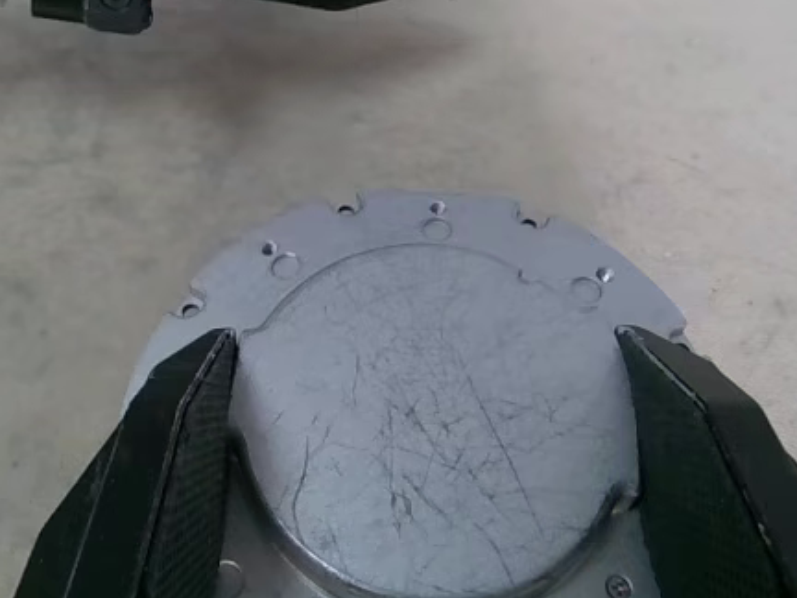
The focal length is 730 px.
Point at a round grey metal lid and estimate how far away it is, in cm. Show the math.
Location: (434, 412)
Edge pixels: (250, 237), (598, 525)
Size in pixels = √((598 − 250)² + (525 − 237)²) = 452 px
True size ≈ 6.7 cm
Distance from the camera = focal length × true size / size in pixels = 730 × 6.7 / 452 = 10.8 cm
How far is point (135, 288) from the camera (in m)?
0.164
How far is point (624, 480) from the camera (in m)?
0.093
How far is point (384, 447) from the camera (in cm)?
9.6
